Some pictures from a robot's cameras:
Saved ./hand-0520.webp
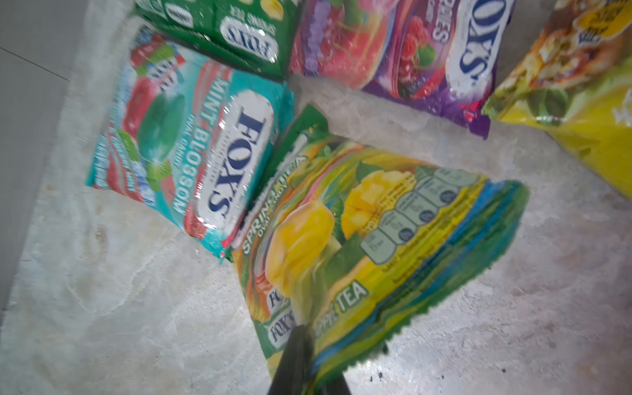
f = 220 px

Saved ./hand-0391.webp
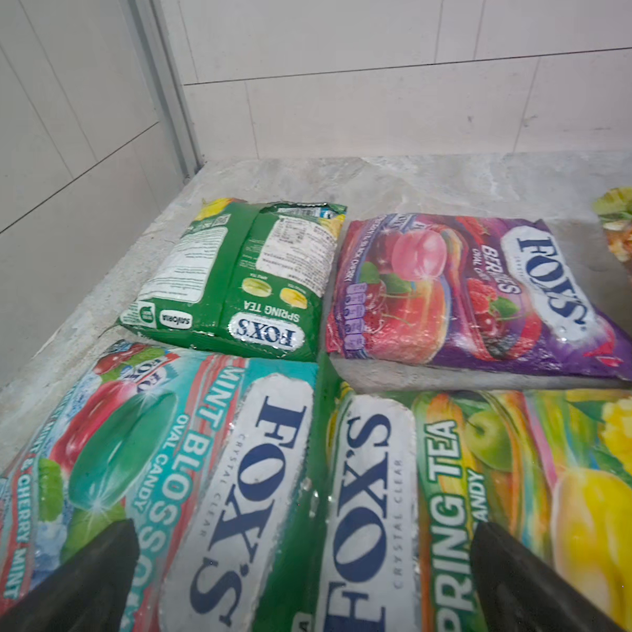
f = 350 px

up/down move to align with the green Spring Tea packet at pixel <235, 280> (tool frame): 0.017 metres up
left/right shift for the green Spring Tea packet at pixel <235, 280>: 0.039 metres to the left
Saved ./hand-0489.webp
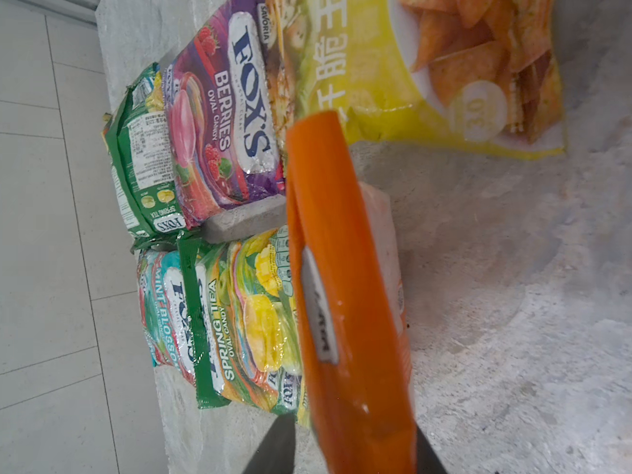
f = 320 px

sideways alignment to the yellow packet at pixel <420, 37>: 0.031 metres to the right
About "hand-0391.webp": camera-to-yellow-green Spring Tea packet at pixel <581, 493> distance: 0.115 metres
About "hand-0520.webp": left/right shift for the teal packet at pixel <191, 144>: 0.081 metres to the left
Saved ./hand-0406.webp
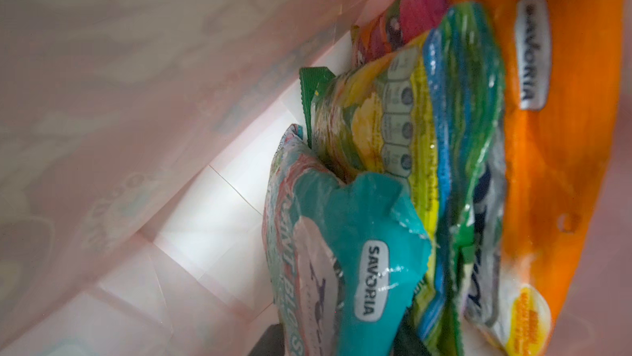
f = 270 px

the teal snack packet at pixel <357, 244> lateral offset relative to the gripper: 0.006 metres to the right
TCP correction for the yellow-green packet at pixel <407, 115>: 0.024 metres to the right / 0.066 metres up
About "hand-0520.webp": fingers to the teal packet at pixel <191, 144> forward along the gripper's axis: 0.103 metres
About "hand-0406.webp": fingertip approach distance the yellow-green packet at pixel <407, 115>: 0.028 metres
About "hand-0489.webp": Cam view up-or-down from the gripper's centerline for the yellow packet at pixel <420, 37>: Up
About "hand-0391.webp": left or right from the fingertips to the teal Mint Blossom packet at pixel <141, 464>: Left
